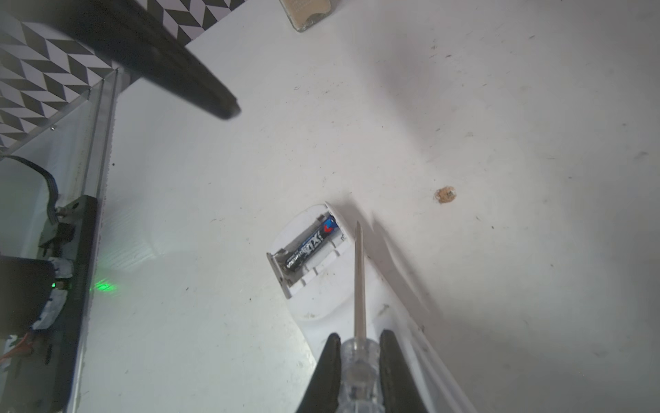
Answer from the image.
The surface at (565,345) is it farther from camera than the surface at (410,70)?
nope
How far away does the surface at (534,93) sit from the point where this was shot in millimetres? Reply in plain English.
In this image, the depth of the surface at (534,93) is roughly 139 millimetres.
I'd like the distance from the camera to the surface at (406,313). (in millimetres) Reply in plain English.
The surface at (406,313) appears at a camera distance of 121 millimetres.
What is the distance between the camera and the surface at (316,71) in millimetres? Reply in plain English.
In camera coordinates, the surface at (316,71) has a depth of 209 millimetres.
